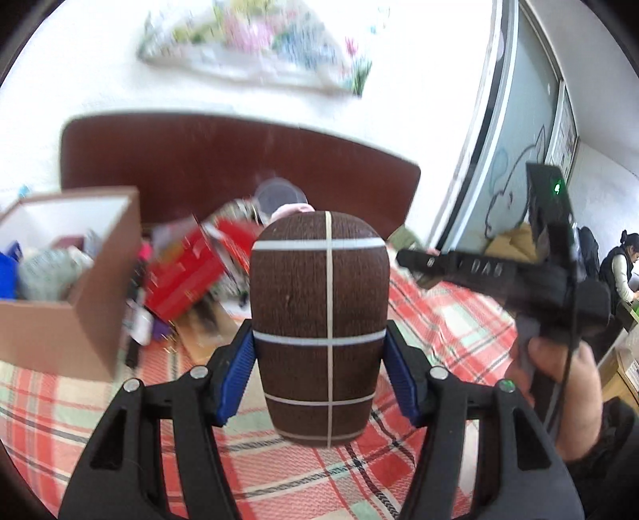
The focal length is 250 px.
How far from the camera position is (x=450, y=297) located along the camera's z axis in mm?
495

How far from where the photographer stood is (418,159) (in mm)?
609

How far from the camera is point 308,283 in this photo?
93mm

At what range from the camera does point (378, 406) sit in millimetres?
240

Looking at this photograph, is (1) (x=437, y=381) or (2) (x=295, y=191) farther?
(2) (x=295, y=191)

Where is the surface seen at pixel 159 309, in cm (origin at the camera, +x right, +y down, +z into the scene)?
(-17.7, 5.3, 22.5)

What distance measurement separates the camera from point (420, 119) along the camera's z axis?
21.11 inches

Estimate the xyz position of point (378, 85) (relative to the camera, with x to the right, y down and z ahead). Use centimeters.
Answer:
(13.5, -40.5, 44.7)

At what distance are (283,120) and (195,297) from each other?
370mm

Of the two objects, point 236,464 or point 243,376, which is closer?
point 243,376

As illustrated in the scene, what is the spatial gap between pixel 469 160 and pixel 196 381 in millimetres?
905

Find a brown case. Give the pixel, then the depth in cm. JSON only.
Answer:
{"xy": [320, 328], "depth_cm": 9.3}

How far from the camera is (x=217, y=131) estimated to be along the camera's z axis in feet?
1.197

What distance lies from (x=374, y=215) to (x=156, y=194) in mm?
500

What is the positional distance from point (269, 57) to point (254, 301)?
43.0 cm

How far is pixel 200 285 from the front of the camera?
0.804ft

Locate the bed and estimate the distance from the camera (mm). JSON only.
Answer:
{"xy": [439, 320], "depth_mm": 413}

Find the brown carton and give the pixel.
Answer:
(80, 320)

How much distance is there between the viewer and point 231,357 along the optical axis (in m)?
0.083

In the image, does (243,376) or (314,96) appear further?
(314,96)
